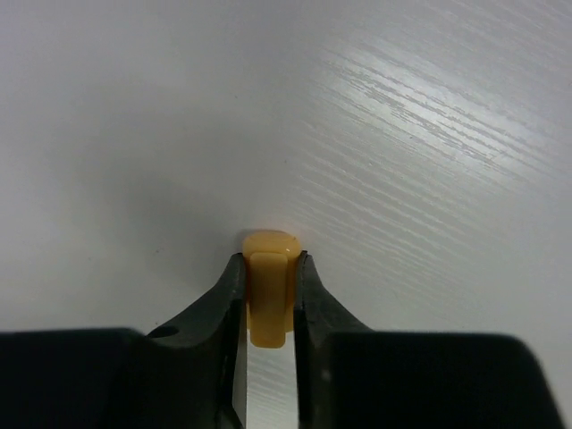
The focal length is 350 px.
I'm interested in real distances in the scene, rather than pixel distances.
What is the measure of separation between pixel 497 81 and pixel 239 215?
11.6 centimetres

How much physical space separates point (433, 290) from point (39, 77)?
184mm

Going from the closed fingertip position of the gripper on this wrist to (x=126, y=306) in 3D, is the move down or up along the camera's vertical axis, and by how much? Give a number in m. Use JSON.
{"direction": "down", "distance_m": 0.021}

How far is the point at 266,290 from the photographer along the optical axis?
0.14 meters

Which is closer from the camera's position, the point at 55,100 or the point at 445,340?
the point at 445,340

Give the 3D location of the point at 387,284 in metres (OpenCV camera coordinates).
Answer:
(0.044, 0.030, 0.156)

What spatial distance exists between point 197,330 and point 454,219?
0.392ft

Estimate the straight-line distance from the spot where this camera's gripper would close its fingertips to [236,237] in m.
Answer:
0.02

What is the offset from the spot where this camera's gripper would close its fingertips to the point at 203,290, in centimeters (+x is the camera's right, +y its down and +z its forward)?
(-3.2, 1.3, 0.7)

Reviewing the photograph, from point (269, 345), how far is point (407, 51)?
127mm

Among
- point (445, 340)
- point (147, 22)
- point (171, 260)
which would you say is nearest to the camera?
point (445, 340)

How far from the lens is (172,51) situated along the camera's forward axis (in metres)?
0.13

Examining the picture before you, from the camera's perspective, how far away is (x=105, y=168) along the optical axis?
0.471 ft

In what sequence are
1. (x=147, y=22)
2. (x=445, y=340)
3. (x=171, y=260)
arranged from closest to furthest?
1. (x=445, y=340)
2. (x=147, y=22)
3. (x=171, y=260)

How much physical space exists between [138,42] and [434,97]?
0.381 feet

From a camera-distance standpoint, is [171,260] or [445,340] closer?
[445,340]

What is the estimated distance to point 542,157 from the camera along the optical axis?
0.14 meters

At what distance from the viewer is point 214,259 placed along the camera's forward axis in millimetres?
153

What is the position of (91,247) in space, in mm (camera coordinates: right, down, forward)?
(-85, 13, 151)

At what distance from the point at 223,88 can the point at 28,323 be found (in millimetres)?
138

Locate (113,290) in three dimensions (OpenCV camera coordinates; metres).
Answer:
(-0.077, 0.033, 0.156)

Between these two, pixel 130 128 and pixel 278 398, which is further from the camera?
pixel 278 398

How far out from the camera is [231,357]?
8.3cm

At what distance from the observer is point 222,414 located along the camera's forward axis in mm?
74

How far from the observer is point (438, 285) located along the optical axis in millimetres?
157

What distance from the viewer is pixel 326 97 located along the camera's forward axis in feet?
0.45

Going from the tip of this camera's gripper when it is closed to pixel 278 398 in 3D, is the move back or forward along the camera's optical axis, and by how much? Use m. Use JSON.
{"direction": "forward", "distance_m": 0.020}
